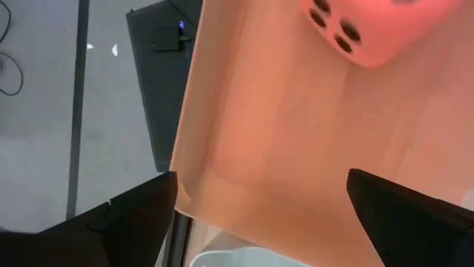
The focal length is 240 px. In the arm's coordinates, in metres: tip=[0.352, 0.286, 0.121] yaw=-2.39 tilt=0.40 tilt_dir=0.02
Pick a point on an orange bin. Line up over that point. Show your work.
Orange bin: pixel (295, 116)
Going straight down, the gripper lands at: (289, 145)
Gap right in the image ≈ 0.005 m
Gap up in the image ≈ 0.028 m
Image right, in the arm's axes = (cos(yaw), sin(yaw)) = (cos(-2.39), sin(-2.39)) = (-0.731, -0.683)
Image up, in the arm's axes = (-sin(yaw), cos(yaw)) = (0.683, -0.731)
Move = gap right * image right + gap up * image up = 0.005 * (-0.731, -0.683) + 0.028 * (0.683, -0.731) = (0.015, -0.024) m
Target = tip + move = (0.352, 0.286) + (0.015, -0.024) = (0.367, 0.262) m
Length of the move = sqrt(0.015^2 + (-0.024)^2) = 0.028 m
Lined up already (within 0.02 m)? 0.028 >= 0.02, so no
